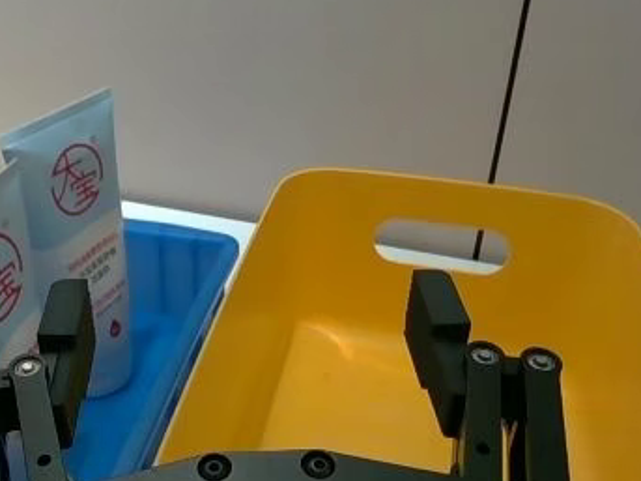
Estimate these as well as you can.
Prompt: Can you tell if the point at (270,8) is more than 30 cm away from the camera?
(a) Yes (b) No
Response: a

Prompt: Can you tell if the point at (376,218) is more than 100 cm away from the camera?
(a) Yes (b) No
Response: b

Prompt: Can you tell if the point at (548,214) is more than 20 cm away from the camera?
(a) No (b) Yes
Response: b

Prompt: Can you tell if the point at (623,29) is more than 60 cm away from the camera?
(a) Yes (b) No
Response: b

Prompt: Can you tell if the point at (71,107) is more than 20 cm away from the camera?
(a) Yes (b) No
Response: a

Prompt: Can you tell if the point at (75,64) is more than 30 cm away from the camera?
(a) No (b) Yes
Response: b

